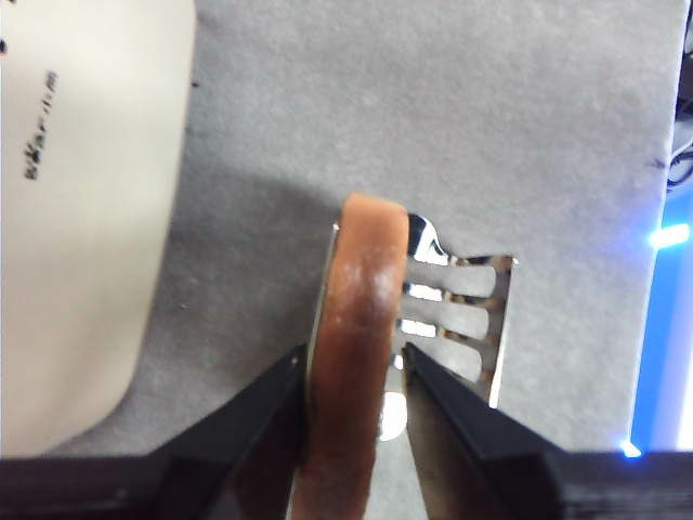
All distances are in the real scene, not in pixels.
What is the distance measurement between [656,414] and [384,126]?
21.2 centimetres

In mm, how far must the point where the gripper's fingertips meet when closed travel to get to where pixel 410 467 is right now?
154

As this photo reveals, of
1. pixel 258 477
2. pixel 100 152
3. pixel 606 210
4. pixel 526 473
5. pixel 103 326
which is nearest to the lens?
pixel 526 473

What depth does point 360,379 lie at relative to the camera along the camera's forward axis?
0.105 meters

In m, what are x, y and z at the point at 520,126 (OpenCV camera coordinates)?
(0.088, -0.072, 0.264)

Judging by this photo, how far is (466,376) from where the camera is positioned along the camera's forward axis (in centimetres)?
25.7

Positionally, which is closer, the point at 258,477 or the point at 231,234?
the point at 258,477

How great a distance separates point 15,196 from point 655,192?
0.281 metres

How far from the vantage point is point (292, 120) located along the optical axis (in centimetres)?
26.6

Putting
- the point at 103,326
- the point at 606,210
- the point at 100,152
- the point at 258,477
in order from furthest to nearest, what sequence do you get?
the point at 606,210, the point at 103,326, the point at 100,152, the point at 258,477

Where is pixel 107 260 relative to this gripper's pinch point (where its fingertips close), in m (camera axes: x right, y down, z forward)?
(-0.096, -0.030, 0.067)

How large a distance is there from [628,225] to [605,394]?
0.089 meters

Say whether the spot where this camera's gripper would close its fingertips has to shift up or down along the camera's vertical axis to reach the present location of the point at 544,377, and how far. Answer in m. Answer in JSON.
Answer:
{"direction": "down", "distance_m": 0.031}

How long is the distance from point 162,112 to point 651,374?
0.284 metres

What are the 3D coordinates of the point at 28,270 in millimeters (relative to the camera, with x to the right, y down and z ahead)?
(-96, 3, 146)

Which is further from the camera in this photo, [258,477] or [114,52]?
[114,52]

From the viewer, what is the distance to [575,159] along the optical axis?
26.2cm

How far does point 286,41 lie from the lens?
0.882 feet

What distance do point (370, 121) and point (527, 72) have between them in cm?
8.8

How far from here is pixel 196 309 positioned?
260 mm

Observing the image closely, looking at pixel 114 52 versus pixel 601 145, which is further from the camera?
pixel 601 145

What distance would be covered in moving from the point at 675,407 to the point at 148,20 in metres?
0.314

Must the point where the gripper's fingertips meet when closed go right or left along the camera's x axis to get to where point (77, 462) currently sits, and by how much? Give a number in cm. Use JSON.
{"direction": "left", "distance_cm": 3.3}

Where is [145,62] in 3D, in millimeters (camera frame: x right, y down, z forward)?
(-85, -81, 201)

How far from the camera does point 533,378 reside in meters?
0.255

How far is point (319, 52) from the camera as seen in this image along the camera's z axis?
26.8 centimetres

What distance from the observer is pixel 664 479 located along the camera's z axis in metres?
0.053
